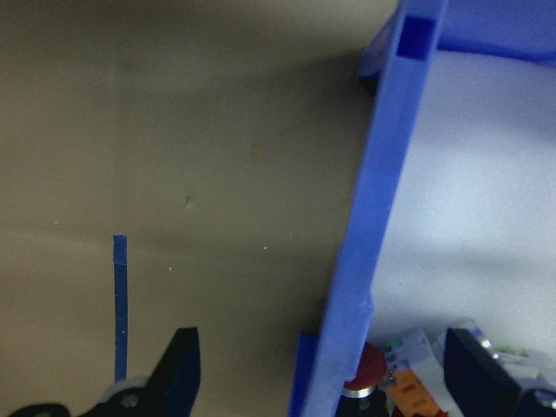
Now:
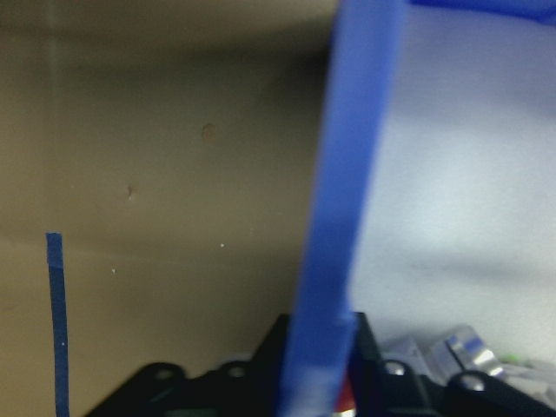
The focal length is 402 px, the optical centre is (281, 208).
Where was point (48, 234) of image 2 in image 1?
[115, 236]
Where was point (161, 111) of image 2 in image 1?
[215, 132]
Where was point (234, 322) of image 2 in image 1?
[274, 315]
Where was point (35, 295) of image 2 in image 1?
[101, 289]
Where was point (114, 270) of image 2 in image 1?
[170, 268]
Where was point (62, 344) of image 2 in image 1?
[123, 332]
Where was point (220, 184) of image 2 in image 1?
[264, 194]
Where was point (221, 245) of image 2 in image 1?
[265, 247]
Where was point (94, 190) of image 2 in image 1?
[155, 199]
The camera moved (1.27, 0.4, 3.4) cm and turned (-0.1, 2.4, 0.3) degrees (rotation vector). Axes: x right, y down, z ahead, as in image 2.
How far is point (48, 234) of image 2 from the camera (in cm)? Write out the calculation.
Same point in image 1: (115, 236)
Lens distortion: small
Without the rotation = (115, 236) rotated by (0.1, -2.4, -0.3) degrees = (95, 237)
Parallax in x = 95 - 48 = 47 px
Pixels from centre = 95 - 281 = -186 px
Depth = (focal length × move right - pixels from centre × move ahead) / parallax = (402 × 1.27 - (-186) × 3.4) / 47 = (510.54 - (-632.4)) / 47 = 1142.94 / 47 = 24.3 cm
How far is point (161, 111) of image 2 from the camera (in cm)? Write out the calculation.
Same point in image 1: (215, 132)
Lens distortion: small
Without the rotation = (215, 132) rotated by (0.1, -2.4, -0.3) degrees = (197, 131)
Parallax in x = 197 - 161 = 36 px
Pixels from centre = 197 - 281 = -84 px
Depth = (focal length × move right - pixels from centre × move ahead) / parallax = (402 × 1.27 - (-84) × 3.4) / 36 = (510.54 - (-285.6)) / 36 = 796.14 / 36 = 22.1 cm
